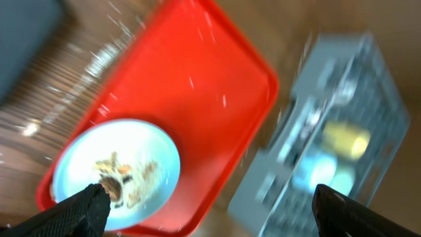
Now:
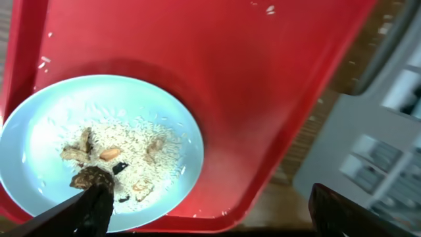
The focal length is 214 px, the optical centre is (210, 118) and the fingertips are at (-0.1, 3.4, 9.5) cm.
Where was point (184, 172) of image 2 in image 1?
[162, 191]
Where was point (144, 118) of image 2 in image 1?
[148, 150]
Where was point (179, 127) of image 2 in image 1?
[167, 159]
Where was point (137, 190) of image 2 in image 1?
[130, 199]
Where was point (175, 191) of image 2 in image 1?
[152, 205]
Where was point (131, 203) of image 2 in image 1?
[123, 209]
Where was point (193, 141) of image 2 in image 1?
[173, 169]
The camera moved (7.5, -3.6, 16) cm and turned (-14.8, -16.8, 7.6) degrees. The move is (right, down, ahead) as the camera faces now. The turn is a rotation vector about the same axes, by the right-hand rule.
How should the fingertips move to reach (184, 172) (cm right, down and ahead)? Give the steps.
In image 1: (162, 191)
Lens distortion: small
Without the rotation = (162, 191) rotated by (14.8, 16.8, -7.6) degrees = (232, 133)
Disparity in x = 232 − 184 = 48 px
Pixels from centre = 232 − 210 = 22 px
Depth = (focal length × move right − pixels from centre × move ahead) ÷ disparity = (214 × 7.5 − 22 × 16) ÷ 48 = (1605 − 352) ÷ 48 = 1253 ÷ 48 = 26.1 cm
Right of the camera = (x − centre x) × depth ÷ focal length = (184 − 210) × 26.1 ÷ 214 = -3.2 cm
Down from the camera = (y − centre y) × depth ÷ focal length = (172 − 118) × 26.1 ÷ 214 = 6.6 cm
Offset = (right, down, depth) − fingertips = (-3.2, 6.6, 26.1) − (-0.1, 3.4, 9.5) = (-3.1, 3.2, 16.6) cm
Between the fingers? no
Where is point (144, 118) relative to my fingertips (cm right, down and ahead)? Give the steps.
In image 1: (148, 150)
Lens distortion: small
Without the rotation = (148, 150) rotated by (14.8, 16.8, -7.6) degrees = (214, 97)
Disparity in x = 214 − 144 = 70 px
Pixels from centre = 214 − 210 = 4 px
Depth = (focal length × move right − pixels from centre × move ahead) ÷ disparity = (214 × 7.5 − 4 × 16) ÷ 70 = (1605 − 64) ÷ 70 = 1541 ÷ 70 = 22.0 cm
Right of the camera = (x − centre x) × depth ÷ focal length = (144 − 210) × 22.0 ÷ 214 = -6.8 cm
Down from the camera = (y − centre y) × depth ÷ focal length = (118 − 118) × 22.0 ÷ 214 = 0.0 cm
Offset = (right, down, depth) − fingertips = (-6.8, 0.0, 22.0) − (-0.1, 3.4, 9.5) = (-6.7, -3.4, 12.5) cm
Between the fingers? no
